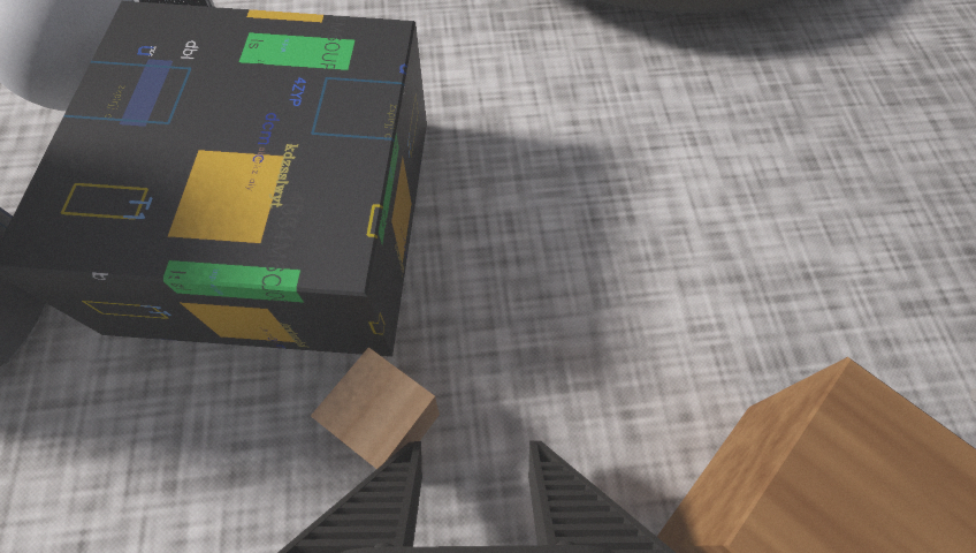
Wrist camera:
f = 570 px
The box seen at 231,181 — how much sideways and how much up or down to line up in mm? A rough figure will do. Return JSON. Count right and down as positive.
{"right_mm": -67, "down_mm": -78}
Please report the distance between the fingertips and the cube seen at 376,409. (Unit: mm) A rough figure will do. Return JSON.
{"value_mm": 32}
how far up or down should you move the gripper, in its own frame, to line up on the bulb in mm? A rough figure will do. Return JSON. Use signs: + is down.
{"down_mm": -118}
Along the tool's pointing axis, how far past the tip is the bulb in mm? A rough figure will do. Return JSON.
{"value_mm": 71}
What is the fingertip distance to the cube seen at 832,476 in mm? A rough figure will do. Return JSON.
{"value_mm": 89}
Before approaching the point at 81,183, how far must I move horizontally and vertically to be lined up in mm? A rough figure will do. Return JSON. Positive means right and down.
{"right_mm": -108, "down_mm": -77}
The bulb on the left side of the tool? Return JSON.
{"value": true}
